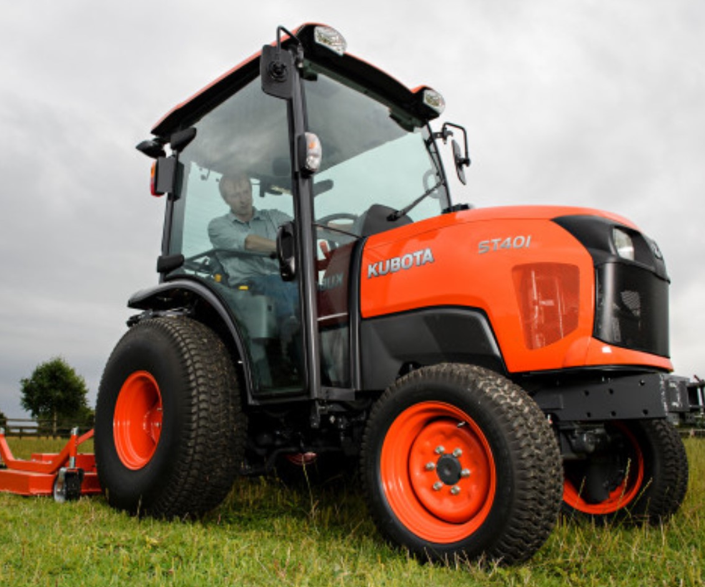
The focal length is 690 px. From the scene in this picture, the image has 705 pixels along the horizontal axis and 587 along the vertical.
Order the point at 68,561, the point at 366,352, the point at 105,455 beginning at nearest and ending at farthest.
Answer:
the point at 68,561 → the point at 366,352 → the point at 105,455

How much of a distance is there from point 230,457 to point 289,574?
1.16 m

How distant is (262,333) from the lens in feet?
12.1

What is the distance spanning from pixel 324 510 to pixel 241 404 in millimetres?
784

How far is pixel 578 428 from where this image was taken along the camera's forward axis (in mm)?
2980

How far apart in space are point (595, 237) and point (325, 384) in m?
1.45

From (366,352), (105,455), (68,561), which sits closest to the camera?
(68,561)

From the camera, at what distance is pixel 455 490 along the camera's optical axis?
2781mm

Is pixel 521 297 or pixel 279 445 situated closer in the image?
pixel 521 297

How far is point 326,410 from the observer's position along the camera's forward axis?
335 centimetres

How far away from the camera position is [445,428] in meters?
2.85

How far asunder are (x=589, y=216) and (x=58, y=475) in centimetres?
352

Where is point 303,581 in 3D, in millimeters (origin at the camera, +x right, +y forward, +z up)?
(-166, 2358, -979)

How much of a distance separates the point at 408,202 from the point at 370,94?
68 cm

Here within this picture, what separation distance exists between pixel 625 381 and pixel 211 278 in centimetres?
234

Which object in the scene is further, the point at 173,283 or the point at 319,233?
the point at 173,283

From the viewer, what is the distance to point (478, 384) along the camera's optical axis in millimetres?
2692

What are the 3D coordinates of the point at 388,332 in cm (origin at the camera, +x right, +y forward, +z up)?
(17, 331, -19)

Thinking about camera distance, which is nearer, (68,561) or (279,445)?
(68,561)

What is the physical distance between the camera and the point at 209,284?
3990mm

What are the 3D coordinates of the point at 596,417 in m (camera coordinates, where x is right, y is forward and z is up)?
(0.99, 2.83, -0.51)

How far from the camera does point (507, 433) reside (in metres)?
2.57

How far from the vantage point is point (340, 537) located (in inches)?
128
